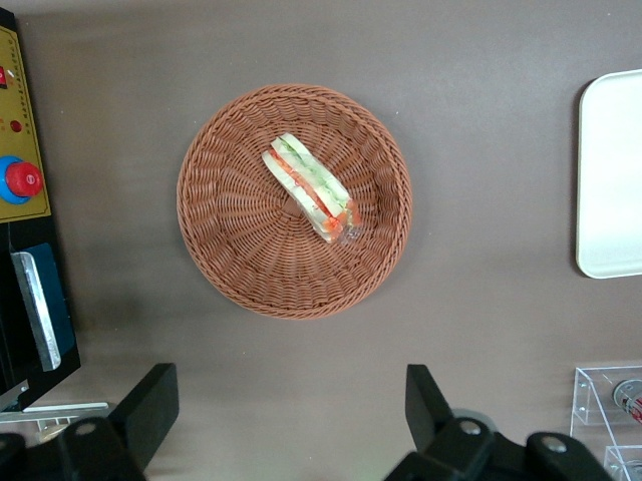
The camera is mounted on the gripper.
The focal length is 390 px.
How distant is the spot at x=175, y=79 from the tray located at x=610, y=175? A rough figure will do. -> About 583 mm, straight-line.
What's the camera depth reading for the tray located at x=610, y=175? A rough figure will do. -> That's 507 mm.
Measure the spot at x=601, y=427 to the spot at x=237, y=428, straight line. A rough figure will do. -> It comes to 569 mm.
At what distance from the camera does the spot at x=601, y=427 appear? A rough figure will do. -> 598 mm.
